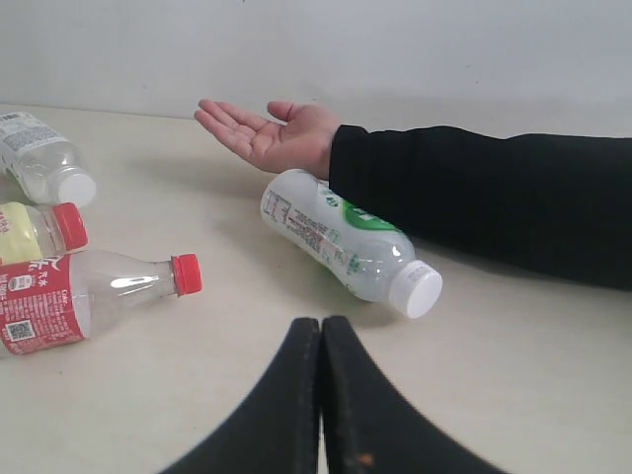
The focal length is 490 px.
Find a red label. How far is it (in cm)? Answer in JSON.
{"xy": [38, 320], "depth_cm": 31.8}
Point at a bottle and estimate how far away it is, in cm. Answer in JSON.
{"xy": [369, 254], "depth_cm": 35.5}
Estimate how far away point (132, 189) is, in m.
0.547
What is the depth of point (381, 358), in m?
0.358
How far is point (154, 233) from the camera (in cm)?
47.9
